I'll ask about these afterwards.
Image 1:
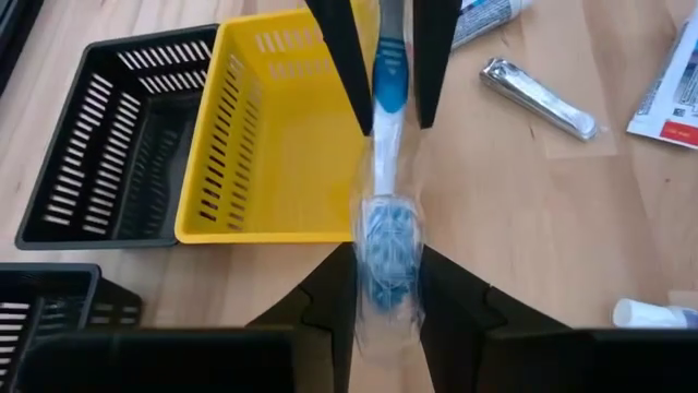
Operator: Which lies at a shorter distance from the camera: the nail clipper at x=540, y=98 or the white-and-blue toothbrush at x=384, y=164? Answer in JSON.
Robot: {"value": "white-and-blue toothbrush"}
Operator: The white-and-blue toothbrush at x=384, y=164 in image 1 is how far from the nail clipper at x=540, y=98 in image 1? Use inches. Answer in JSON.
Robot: {"value_in": 6.6}
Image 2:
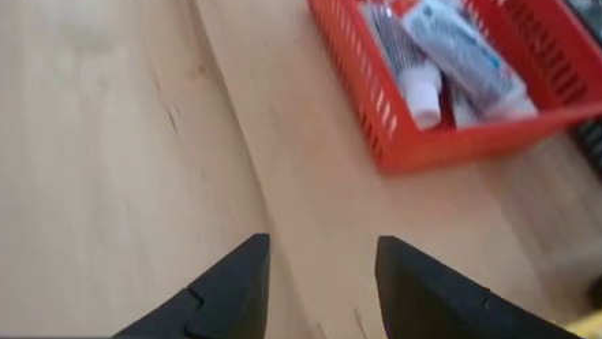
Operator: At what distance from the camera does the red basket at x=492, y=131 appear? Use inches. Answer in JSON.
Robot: {"value_in": 7.1}
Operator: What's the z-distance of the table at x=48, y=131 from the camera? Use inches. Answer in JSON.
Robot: {"value_in": 7.9}
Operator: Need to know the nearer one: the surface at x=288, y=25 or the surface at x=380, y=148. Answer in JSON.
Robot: {"value": "surface at x=380, y=148"}
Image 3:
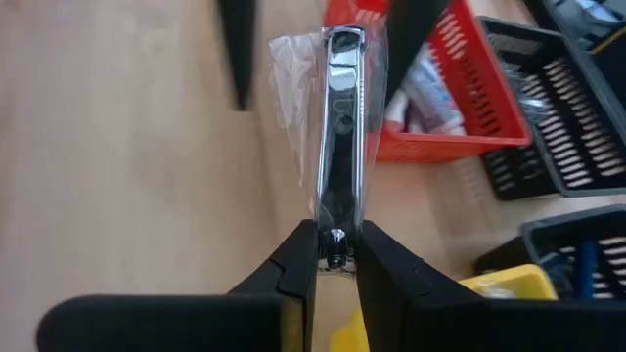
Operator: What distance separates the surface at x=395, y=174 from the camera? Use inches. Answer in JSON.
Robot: {"value_in": 9.0}
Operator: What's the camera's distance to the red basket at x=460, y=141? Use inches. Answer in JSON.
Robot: {"value_in": 7.2}
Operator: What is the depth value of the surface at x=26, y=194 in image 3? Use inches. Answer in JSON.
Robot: {"value_in": 5.8}
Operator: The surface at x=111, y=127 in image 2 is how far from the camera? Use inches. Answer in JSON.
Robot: {"value_in": 8.2}
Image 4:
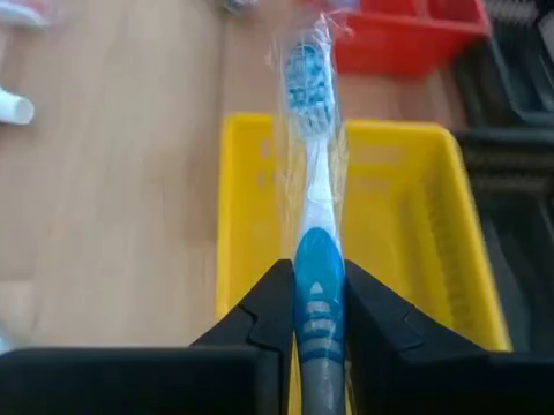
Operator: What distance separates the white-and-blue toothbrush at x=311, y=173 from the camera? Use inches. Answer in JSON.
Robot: {"value_in": 4.0}
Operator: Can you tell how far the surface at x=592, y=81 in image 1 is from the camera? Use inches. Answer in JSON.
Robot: {"value_in": 9.1}
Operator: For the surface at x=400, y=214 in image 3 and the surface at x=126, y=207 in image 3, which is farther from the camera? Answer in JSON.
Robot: {"value": "surface at x=400, y=214 in image 3"}
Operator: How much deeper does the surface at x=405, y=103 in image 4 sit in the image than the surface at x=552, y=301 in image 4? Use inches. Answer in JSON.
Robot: {"value_in": 2.0}
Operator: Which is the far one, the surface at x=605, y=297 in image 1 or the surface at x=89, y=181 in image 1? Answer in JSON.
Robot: {"value": "surface at x=89, y=181 in image 1"}
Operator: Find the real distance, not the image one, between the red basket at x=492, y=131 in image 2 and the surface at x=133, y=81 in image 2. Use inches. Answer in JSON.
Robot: {"value_in": 6.7}
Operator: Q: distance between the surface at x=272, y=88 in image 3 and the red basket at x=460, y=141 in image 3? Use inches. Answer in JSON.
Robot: {"value_in": 4.9}
